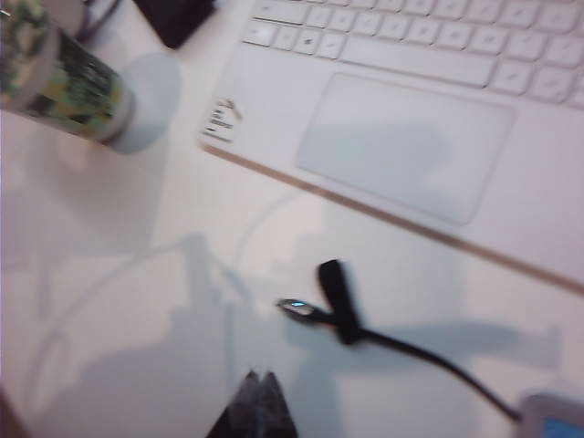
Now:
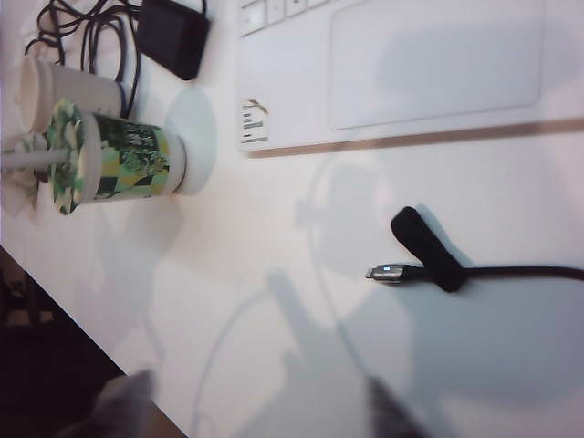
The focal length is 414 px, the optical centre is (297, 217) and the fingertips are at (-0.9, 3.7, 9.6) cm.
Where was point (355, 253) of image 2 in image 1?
[274, 279]
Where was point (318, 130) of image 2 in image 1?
[283, 159]
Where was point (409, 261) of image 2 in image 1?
[320, 306]
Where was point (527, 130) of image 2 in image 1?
[450, 242]
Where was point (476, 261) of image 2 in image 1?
[376, 327]
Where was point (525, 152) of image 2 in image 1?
[443, 257]
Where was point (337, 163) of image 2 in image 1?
[287, 194]
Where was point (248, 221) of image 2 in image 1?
[176, 205]
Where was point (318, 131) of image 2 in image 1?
[283, 161]
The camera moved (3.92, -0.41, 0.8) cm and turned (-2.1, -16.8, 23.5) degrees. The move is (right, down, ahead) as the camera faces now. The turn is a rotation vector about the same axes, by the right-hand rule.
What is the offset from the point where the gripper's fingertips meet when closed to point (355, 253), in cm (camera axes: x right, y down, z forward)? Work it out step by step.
Same point in image 1: (274, 279)
Lens distortion: small
Corrected for the turn = (274, 279) rotated by (2.1, 16.8, -23.5) degrees = (418, 245)
Parallax in x = 418 - 355 = 63 px
Pixels from centre = 418 - 297 = 121 px
Depth = (focal length * move right - pixels from centre * move ahead) / parallax = (414 * 3.92 - 121 * 0.8) / 63 = (1622.88 - 96.8) / 63 = 1526.08 / 63 = 24.2 cm
Right of the camera = (x - centre x) * depth / focal length = (355 - 297) * 24.2 / 414 = 3.4 cm
Down from the camera = (y - centre y) * depth / focal length = (253 - 217) * 24.2 / 414 = 2.1 cm
From the fingertips = (right, down, depth) - fingertips = (3.4, 2.1, 24.2) - (-0.9, 3.7, 9.6) = (4.3, -1.6, 14.6) cm
Between the fingers? no
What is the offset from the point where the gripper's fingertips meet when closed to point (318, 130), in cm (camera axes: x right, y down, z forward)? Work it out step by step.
Same point in image 1: (283, 159)
Lens distortion: small
Corrected for the turn = (283, 159) rotated by (2.1, 16.8, -23.5) degrees = (377, 128)
Parallax in x = 377 - 318 = 59 px
Pixels from centre = 377 - 297 = 80 px
Depth = (focal length * move right - pixels from centre * move ahead) / parallax = (414 * 3.92 - 80 * 0.8) / 59 = (1622.88 - 64) / 59 = 1558.88 / 59 = 26.4 cm
Right of the camera = (x - centre x) * depth / focal length = (318 - 297) * 26.4 / 414 = 1.3 cm
Down from the camera = (y - centre y) * depth / focal length = (130 - 217) * 26.4 / 414 = -5.5 cm
From the fingertips = (right, down, depth) - fingertips = (1.3, -5.5, 26.4) - (-0.9, 3.7, 9.6) = (2.2, -9.2, 16.8) cm
Between the fingers? no
